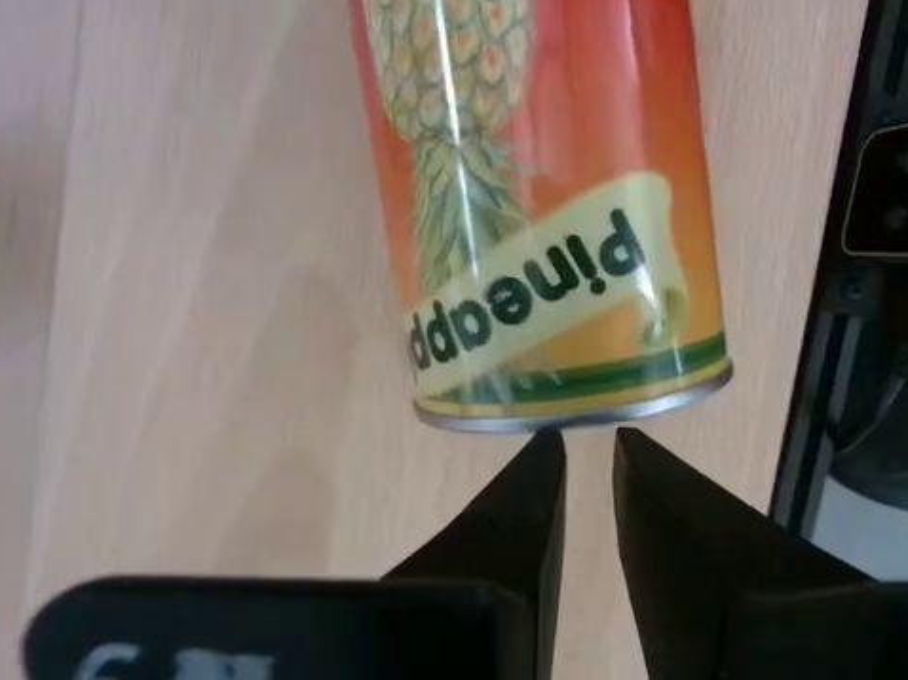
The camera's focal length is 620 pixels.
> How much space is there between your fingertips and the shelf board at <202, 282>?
4.1 inches.
